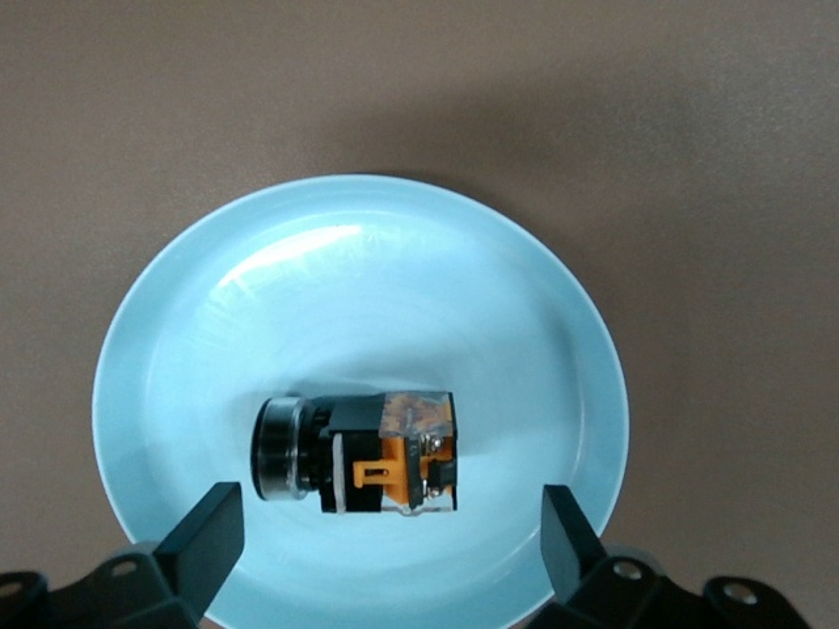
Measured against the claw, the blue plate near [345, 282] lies left.
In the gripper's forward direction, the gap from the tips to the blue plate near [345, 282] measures 0.016 m.
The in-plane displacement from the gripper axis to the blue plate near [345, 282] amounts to 0.016 m left and 0.074 m up.
